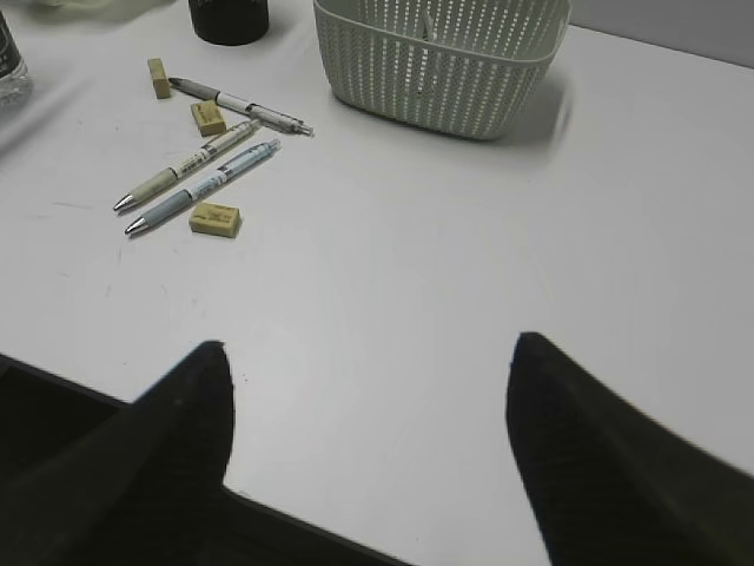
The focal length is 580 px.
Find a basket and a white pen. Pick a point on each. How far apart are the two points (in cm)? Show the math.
Basket: pixel (443, 65), depth ~ 45.5 cm
White pen: pixel (247, 129), depth ~ 49.7 cm
Gap in the image plane ~ 16.8 cm
Depth gap = 49.7 - 45.5 = 4.2 cm
Total distance = sqrt(gap in the image plane**2 + depth gap**2) = sqrt(16.8**2 + 4.2**2) = 17.3 cm
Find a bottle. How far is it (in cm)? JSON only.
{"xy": [17, 85], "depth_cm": 49.7}
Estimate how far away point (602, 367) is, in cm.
38.1
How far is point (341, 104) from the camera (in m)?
0.536
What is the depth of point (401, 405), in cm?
35.6
